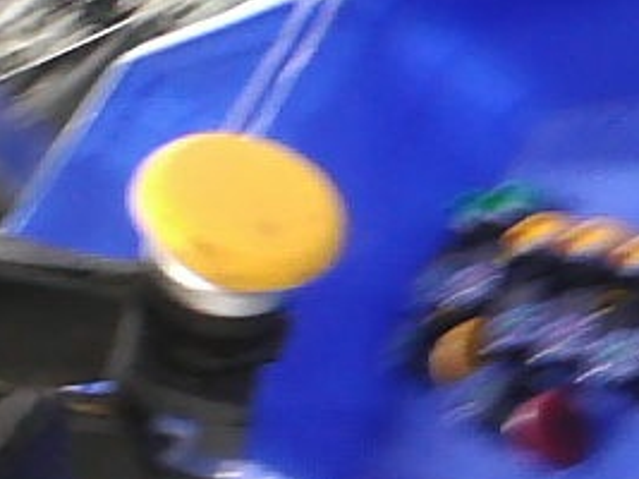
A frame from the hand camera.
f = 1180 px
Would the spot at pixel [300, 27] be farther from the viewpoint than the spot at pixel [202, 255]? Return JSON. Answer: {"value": true}
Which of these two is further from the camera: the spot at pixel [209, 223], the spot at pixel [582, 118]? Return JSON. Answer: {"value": "spot at pixel [582, 118]"}
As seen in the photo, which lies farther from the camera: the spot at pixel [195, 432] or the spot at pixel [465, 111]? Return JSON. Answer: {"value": "spot at pixel [465, 111]"}
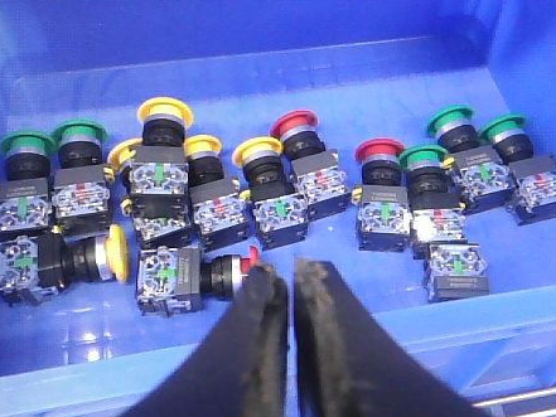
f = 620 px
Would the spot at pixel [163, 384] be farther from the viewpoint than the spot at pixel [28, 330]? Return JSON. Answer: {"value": false}
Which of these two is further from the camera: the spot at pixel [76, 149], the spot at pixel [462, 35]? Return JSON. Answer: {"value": "spot at pixel [462, 35]"}
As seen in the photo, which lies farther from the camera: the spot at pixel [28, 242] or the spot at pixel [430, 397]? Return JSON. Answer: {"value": "spot at pixel [28, 242]"}
